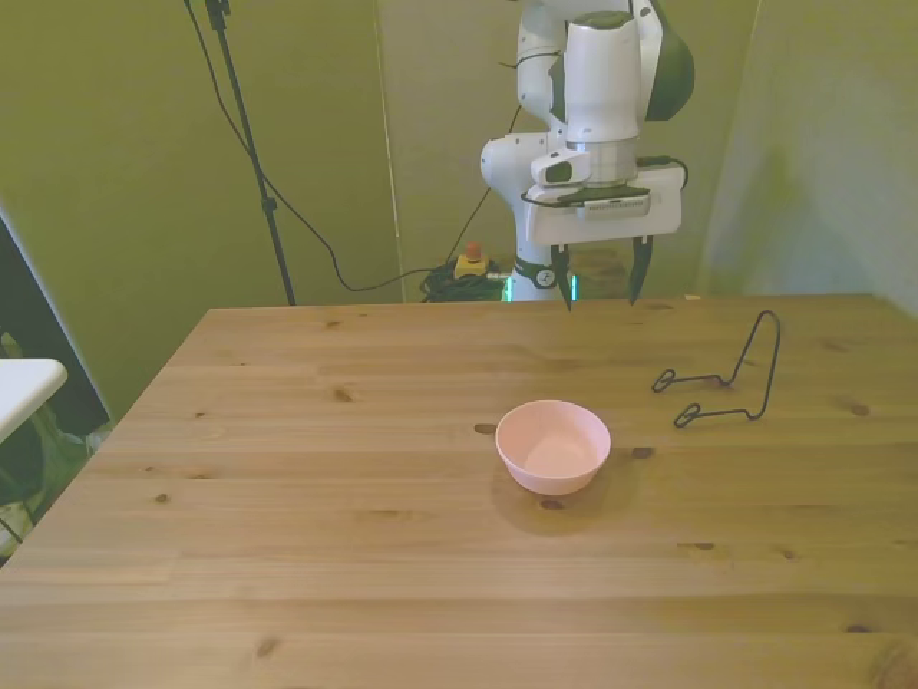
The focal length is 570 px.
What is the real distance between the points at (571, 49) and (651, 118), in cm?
16.5
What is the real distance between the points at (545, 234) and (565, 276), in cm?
6.7
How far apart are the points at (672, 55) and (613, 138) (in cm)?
14.7
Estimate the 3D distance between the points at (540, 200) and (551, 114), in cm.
11.6
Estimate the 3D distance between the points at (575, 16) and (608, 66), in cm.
28.2
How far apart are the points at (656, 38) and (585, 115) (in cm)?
17.3
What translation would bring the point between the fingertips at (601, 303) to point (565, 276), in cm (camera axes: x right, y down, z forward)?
-5.5, -3.4, -3.0
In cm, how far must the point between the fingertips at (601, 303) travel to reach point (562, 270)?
8.0
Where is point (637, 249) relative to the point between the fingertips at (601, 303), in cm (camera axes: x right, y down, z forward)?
3.5, -6.7, -4.7
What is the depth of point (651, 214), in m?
0.707
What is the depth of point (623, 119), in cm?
63.9
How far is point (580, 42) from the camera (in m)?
0.614
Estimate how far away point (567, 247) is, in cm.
73.4
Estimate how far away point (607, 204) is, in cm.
70.4
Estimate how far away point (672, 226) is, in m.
0.713
